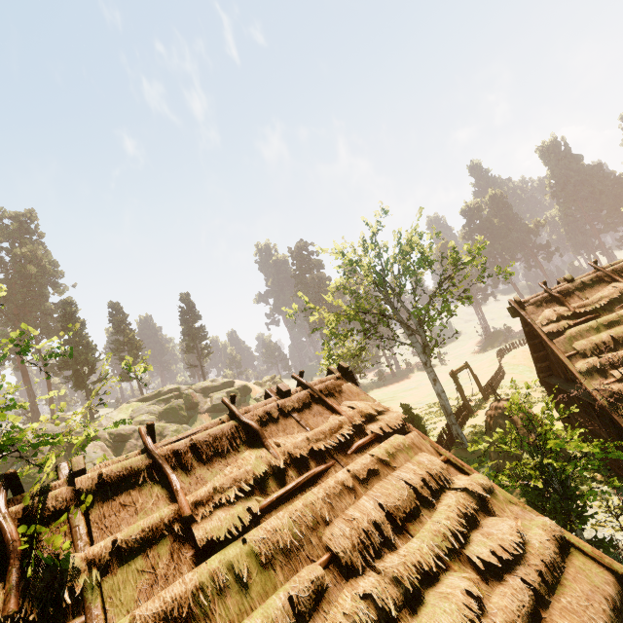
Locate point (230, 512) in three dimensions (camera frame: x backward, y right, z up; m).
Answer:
(-4.77, -1.24, -3.08)

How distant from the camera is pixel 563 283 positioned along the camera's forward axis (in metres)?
13.6

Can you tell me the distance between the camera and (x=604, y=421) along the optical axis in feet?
36.2

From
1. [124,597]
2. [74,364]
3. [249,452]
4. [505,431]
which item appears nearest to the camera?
[124,597]

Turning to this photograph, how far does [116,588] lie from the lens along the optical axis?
3957 millimetres

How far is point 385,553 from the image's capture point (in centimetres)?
470

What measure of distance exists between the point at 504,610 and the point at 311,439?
3665mm

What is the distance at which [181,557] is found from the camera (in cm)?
433

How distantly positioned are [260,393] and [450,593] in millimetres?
47804

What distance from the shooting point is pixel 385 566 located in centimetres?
444

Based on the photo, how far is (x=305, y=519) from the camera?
484 centimetres

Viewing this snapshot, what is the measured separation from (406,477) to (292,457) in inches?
84.8

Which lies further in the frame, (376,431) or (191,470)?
(376,431)

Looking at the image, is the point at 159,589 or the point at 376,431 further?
the point at 376,431

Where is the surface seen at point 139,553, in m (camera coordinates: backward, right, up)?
(-4.31, -2.38, -3.35)

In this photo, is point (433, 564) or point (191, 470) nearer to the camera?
point (433, 564)

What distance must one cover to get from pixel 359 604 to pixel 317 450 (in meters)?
2.44

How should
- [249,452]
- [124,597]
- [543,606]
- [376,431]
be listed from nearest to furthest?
[124,597] → [543,606] → [249,452] → [376,431]

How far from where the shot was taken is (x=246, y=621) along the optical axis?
3713mm

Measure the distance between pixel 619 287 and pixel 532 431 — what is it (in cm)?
728

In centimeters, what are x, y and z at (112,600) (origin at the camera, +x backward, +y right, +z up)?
(-385, -246, -357)

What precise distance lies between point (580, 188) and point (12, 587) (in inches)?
4299

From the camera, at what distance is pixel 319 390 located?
26.2 ft
